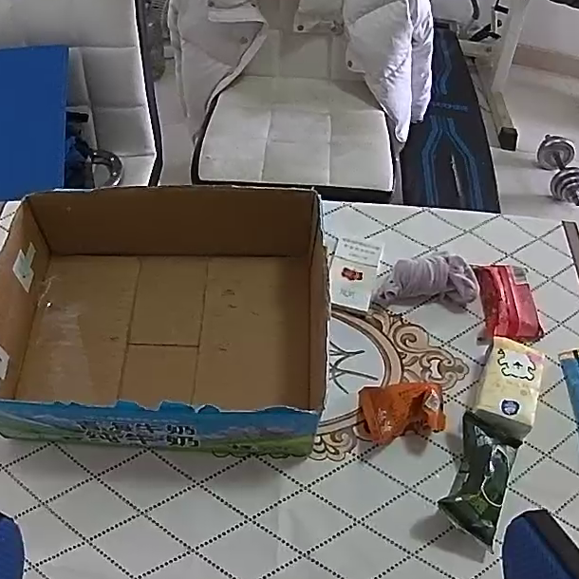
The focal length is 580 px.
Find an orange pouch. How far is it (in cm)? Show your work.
Pixel: (401, 415)
Opposite edges: (359, 418), (443, 404)
Span in the image = √((443 - 359)² + (418 - 404)²) = 85 px
True span ≈ 8.5 cm
Distance from the camera = focal length · true span / span in the image = 580 · 8.5 / 85 = 58.0 cm
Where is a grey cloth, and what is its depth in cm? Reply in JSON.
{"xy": [429, 279], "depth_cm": 63.9}
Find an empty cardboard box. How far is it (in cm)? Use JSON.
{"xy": [163, 315], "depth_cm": 64.9}
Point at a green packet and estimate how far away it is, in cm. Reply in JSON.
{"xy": [481, 478], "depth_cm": 51.7}
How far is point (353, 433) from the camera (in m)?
0.586
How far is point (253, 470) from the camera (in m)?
0.567
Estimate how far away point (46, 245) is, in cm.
67.0
